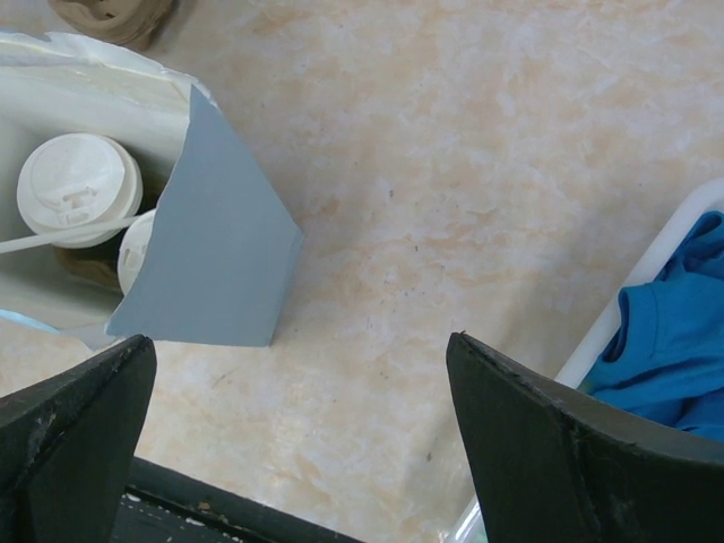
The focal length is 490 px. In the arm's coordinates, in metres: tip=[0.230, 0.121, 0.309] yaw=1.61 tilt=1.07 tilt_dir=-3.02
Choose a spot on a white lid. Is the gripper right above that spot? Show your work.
White lid: at (78, 187)
Going straight down, the gripper lands at: (358, 361)
Error right in the picture ≈ -0.192 m
Error up in the picture ≈ 0.123 m
Picture right, in the arm's axes = (cos(yaw), sin(yaw)) = (cos(1.61), sin(1.61)) = (-0.039, 0.999)
Picture up, in the arm's axes = (-sin(yaw), cos(yaw)) = (-0.999, -0.039)
Move = error right * picture right + error up * picture up = -0.192 * (-0.039, 0.999) + 0.123 * (-0.999, -0.039) = (-0.115, -0.197) m
Goal = tip + move = (0.230, 0.121) + (-0.115, -0.197) = (0.115, -0.076) m
Length of the move = sqrt((-0.115)^2 + (-0.197)^2) = 0.228 m
Lined up (within 0.02 m)? 0.228 >= 0.02, so no
